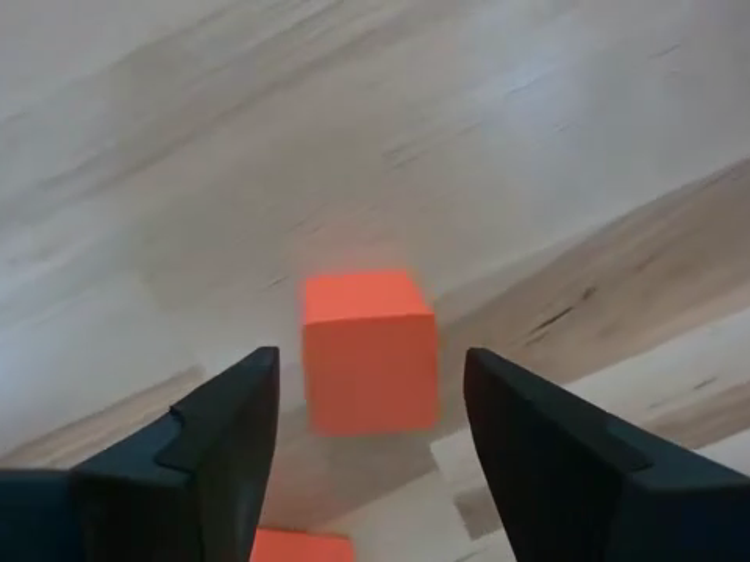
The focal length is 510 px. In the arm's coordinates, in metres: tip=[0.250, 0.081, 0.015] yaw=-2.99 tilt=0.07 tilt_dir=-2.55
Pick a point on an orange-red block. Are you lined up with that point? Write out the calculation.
Orange-red block: at (371, 352)
Spot straight below the gripper: (379, 366)
Offset right in the picture ≈ -0.003 m
Offset up in the picture ≈ 0.003 m
Picture right, in the arm's axes = (cos(yaw), sin(yaw)) = (cos(-2.99), sin(-2.99)) = (-0.989, -0.151)
Picture up, in the arm's axes = (-sin(yaw), cos(yaw)) = (0.151, -0.989)
Move = offset right * picture right + offset up * picture up = -0.003 * (-0.989, -0.151) + 0.003 * (0.151, -0.989) = (0.003, -0.003) m
Goal = tip + move = (0.250, 0.081) + (0.003, -0.003) = (0.253, 0.078) m
Distance to move = sqrt(0.003^2 + (-0.003)^2) = 0.004 m
Lined up (within 0.02 m)? 0.004 < 0.02, so yes
